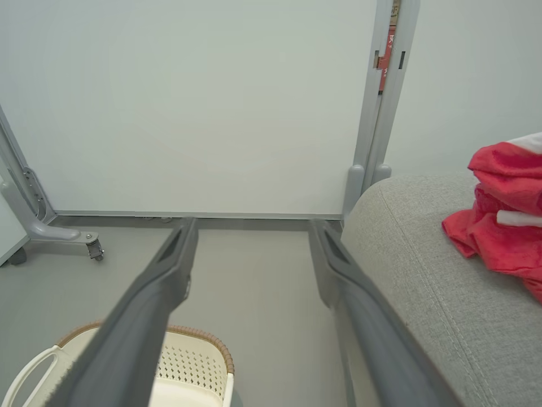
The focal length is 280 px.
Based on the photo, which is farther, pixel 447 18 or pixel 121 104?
pixel 121 104

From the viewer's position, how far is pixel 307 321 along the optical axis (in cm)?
61.9

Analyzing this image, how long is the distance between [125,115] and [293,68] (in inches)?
17.43

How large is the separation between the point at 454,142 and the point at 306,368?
0.627 meters

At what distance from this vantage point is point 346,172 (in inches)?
30.15

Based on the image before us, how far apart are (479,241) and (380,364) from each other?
0.915 feet

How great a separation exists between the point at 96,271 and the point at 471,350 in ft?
2.733

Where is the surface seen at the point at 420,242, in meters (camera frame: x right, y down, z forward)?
(0.176, 0.046, 0.342)

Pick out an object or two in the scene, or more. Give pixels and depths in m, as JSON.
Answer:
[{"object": "clothing", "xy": [526, 237], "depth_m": 0.262}, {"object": "basket", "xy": [189, 361], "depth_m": 0.459}, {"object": "seat", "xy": [447, 316], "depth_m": 0.266}]

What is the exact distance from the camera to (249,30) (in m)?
0.590

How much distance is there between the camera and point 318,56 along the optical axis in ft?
2.023

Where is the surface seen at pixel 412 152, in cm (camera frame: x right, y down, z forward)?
(35.5, -12.7, 73.0)

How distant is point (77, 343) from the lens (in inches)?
16.48

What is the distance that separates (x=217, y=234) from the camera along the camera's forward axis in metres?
0.880

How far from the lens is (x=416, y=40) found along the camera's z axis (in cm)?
59.8

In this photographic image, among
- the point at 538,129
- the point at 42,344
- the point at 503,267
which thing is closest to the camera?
the point at 503,267

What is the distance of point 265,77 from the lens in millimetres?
640

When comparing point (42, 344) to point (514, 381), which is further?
point (42, 344)
